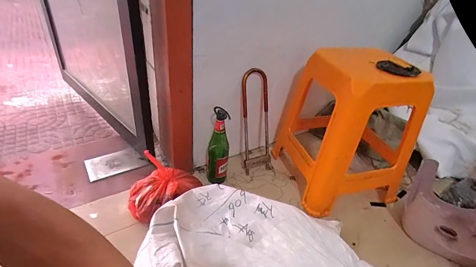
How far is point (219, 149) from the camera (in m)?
0.94
